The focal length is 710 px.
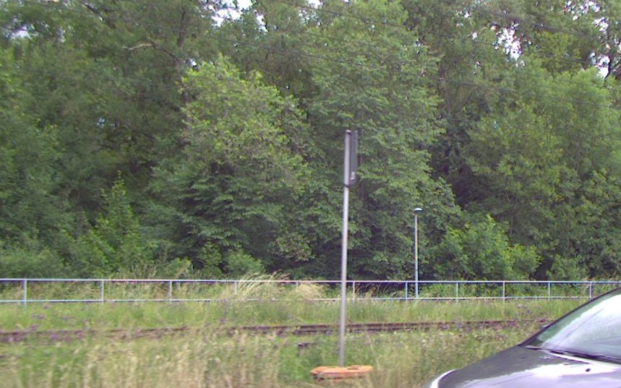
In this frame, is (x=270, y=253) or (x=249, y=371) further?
(x=270, y=253)

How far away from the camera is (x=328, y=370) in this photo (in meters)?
8.34

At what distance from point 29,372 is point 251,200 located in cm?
2164

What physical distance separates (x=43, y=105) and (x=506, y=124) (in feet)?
82.3

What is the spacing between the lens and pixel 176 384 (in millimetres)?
7414

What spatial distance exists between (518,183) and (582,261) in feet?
16.7

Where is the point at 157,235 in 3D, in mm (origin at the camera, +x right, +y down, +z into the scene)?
(-6038, 1651, 28877)

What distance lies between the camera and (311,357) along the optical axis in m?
9.17

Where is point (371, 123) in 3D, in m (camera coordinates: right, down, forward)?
(2.59, -2.82, 30.11)

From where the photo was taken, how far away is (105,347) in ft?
26.1

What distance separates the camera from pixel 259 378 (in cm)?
775

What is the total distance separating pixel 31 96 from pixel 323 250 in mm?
18678

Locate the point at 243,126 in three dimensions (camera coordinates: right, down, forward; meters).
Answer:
(-2.34, -2.28, 26.26)

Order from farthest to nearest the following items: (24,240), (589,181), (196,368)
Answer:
(589,181) > (24,240) > (196,368)

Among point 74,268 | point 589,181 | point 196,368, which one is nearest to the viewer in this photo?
point 196,368

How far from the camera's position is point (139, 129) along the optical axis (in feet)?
145

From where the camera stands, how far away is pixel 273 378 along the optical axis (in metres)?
7.66

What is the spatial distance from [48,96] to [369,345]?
35.4 metres

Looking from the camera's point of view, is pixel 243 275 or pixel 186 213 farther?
pixel 186 213

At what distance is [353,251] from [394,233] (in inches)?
100

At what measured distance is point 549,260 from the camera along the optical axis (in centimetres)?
3224

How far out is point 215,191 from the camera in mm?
29137

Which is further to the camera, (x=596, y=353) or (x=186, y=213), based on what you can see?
(x=186, y=213)
